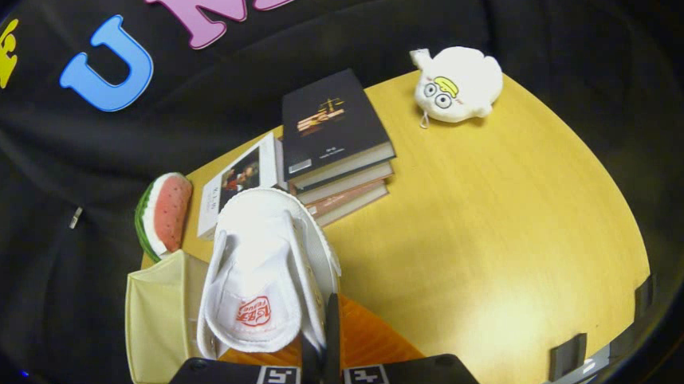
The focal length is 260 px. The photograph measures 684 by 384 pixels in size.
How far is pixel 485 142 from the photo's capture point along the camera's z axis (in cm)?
41.3

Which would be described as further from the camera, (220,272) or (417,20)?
(417,20)

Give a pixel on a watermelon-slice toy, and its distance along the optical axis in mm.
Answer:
[163, 212], 554 mm

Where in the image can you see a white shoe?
[264, 272]

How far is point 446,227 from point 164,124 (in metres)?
0.846

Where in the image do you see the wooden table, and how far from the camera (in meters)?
(498, 232), 0.323 meters

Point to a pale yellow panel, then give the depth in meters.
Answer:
[160, 319], 0.347 meters

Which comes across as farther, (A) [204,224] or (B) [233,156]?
(B) [233,156]

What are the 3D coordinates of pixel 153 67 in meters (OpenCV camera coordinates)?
(-0.524, -0.413, 0.515)

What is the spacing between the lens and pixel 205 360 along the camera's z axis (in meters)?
0.060

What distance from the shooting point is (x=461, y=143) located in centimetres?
43.5

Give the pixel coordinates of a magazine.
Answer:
(239, 180)

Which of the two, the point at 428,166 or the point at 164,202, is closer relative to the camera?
the point at 428,166

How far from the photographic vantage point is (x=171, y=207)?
58.3cm

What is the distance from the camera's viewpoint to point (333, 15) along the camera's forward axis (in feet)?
1.790

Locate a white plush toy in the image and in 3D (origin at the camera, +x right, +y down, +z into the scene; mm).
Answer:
(457,85), at (209, -217, 400)

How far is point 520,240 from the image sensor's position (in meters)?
0.299

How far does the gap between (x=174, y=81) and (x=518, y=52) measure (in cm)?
111.4

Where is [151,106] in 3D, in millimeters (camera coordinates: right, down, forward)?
(-581, -310, 611)

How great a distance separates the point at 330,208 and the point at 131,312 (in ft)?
1.419

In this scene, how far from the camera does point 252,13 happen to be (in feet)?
1.604

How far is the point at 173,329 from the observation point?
0.358 metres

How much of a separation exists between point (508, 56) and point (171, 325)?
51.20 inches
